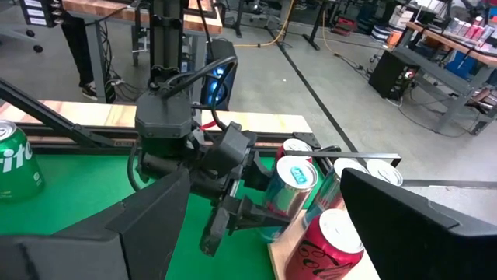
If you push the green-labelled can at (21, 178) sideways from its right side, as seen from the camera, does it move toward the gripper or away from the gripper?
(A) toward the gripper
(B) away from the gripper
(B)
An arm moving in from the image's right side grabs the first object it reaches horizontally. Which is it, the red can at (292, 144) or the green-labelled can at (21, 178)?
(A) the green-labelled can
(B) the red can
(B)
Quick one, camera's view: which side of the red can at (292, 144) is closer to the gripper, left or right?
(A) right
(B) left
(B)
